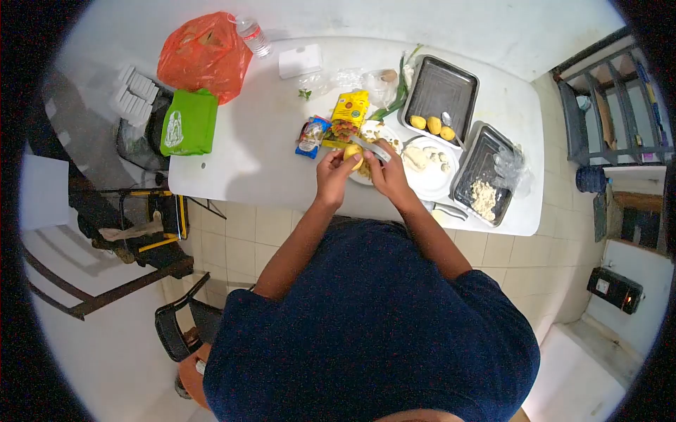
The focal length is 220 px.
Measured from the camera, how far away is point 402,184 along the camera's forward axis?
454 millimetres

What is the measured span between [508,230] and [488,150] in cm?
32.4

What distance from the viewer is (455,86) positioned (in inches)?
26.89

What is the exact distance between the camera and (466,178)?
0.713 metres

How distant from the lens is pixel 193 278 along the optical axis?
1.563 metres

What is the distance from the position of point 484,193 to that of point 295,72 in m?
0.859

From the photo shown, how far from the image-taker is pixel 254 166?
2.513 feet

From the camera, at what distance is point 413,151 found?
694 millimetres

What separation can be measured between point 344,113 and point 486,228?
658 mm

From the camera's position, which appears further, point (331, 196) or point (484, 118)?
point (484, 118)

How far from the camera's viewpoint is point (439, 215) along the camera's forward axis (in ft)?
2.352

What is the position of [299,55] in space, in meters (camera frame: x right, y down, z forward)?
(-0.206, -0.617, 0.684)

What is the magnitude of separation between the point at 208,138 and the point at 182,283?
168.9 centimetres

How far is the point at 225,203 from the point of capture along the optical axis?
1.502 meters

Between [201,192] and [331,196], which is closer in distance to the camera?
[331,196]

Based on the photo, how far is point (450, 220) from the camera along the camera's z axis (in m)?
0.708

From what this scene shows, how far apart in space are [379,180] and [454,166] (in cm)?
41.6

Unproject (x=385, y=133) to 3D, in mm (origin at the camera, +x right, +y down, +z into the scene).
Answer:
(121, -270, 721)

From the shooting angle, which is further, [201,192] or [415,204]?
[201,192]

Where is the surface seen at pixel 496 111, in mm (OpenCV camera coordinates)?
(591, -402, 664)

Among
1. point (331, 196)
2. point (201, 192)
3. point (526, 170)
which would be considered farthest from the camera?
point (201, 192)

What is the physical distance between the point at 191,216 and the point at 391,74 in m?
1.845

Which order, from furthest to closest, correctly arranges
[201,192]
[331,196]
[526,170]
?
1. [201,192]
2. [526,170]
3. [331,196]
